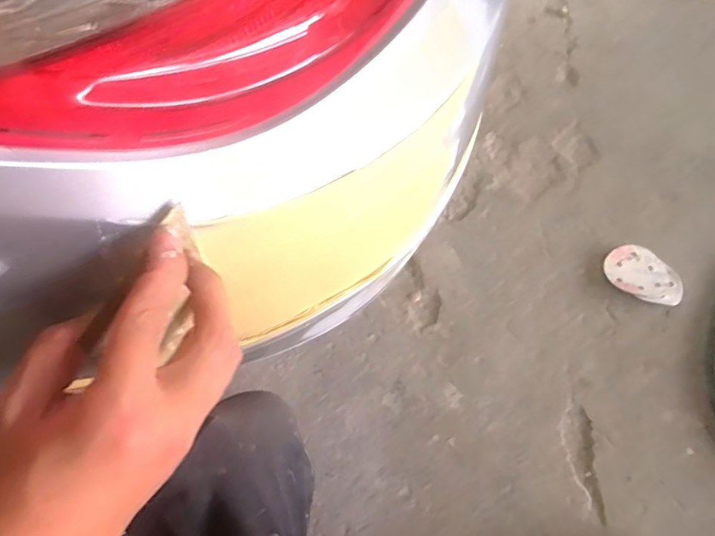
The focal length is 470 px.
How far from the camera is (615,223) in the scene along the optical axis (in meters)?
1.007

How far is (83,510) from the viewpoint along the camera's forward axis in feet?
0.618

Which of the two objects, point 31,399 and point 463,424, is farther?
point 463,424

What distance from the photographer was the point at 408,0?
0.300 metres

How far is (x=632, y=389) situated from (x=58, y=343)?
35.34 inches

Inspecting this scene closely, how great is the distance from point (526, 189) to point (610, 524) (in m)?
0.658

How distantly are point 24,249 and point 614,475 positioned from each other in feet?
2.847

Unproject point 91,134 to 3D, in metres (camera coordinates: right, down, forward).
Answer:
(-0.109, -0.055, 0.192)

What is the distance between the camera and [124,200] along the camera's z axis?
0.705 feet

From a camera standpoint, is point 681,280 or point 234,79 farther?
point 681,280

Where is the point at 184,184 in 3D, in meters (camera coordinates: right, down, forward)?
(-0.085, -0.041, 0.229)

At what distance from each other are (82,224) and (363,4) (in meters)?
0.189

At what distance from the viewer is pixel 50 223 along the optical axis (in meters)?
0.203

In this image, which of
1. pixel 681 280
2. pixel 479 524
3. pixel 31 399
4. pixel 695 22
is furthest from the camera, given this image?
pixel 695 22

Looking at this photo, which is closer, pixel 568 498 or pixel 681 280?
pixel 568 498

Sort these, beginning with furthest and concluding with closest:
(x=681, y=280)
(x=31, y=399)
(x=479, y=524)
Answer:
(x=681, y=280) → (x=479, y=524) → (x=31, y=399)

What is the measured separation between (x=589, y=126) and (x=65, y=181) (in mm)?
1194

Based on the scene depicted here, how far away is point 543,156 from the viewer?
3.603 feet

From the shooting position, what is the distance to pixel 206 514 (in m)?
0.499

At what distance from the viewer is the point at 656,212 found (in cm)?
102.0

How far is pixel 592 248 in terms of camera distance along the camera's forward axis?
38.51 inches

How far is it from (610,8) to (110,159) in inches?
61.87

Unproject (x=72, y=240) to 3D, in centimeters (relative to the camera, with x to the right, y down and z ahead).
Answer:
(-13.1, -1.3, 21.4)
